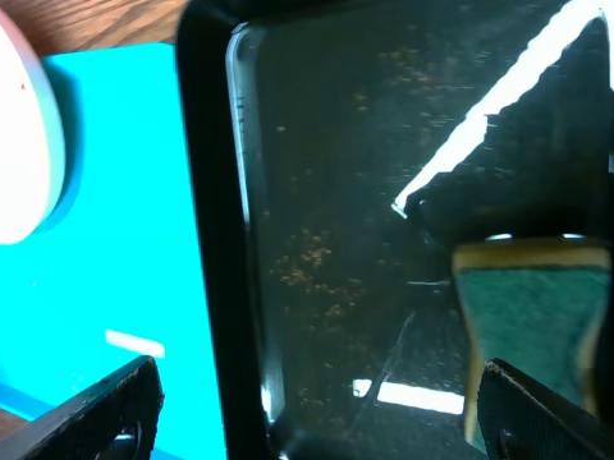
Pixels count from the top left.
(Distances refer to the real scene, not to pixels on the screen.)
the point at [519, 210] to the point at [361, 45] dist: 10.2 centimeters
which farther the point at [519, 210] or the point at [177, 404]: The point at [177, 404]
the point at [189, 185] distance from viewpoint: 20.4 centimeters
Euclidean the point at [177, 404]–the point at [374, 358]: 16.3 centimeters
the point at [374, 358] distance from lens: 22.2 centimeters
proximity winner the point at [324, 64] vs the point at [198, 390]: The point at [324, 64]
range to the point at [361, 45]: 19.0 centimeters
